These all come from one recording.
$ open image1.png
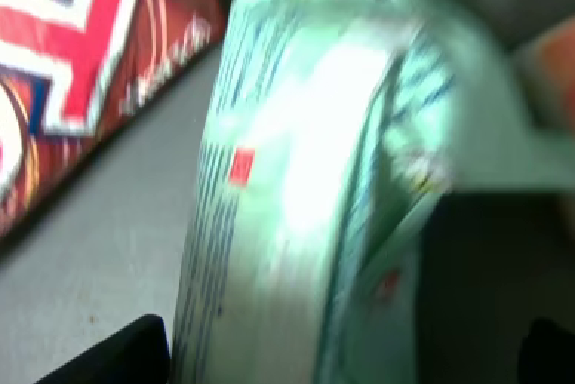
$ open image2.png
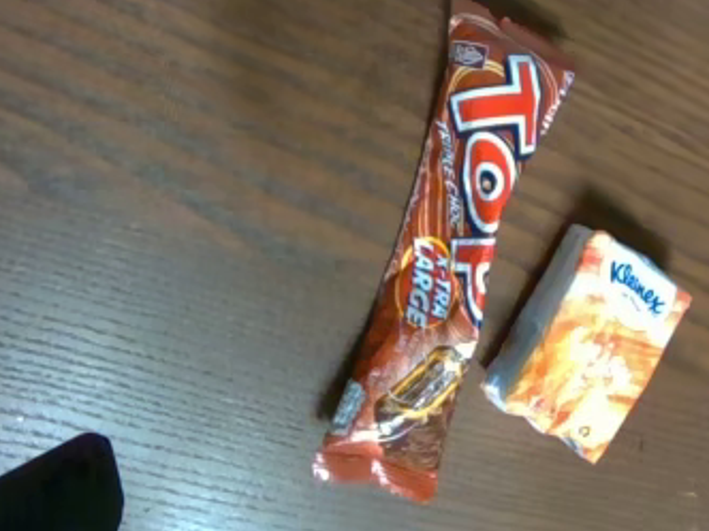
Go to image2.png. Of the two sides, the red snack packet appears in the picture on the right.
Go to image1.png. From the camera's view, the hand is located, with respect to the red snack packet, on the right.
